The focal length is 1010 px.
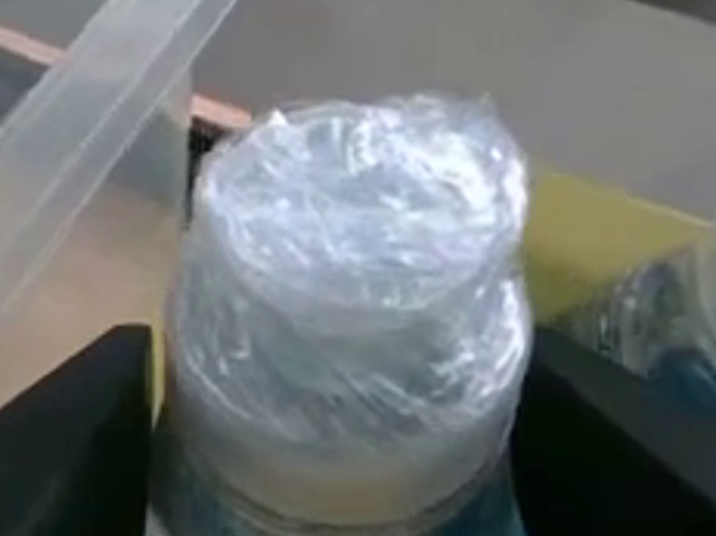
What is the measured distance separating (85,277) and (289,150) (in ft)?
0.656

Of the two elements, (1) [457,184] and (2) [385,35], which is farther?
(2) [385,35]

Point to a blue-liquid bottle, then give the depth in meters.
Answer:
(351,252), 0.086 meters

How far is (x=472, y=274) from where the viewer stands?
8.7cm

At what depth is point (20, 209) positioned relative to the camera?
106 millimetres

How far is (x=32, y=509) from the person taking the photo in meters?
0.065

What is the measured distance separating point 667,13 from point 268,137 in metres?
1.721

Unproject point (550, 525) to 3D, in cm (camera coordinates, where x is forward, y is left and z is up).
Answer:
(9.6, -1.7, -2.3)

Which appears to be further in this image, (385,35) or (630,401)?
(385,35)

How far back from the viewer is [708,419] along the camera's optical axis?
0.086 meters

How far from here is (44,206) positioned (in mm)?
107

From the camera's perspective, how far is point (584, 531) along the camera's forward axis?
0.090 m

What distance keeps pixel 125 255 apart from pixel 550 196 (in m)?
0.121

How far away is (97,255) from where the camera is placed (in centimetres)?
28.3

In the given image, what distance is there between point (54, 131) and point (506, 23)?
63.14 inches

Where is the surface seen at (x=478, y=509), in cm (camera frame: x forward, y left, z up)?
(9.9, -1.1, -2.3)

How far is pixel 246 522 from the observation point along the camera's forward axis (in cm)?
9.3
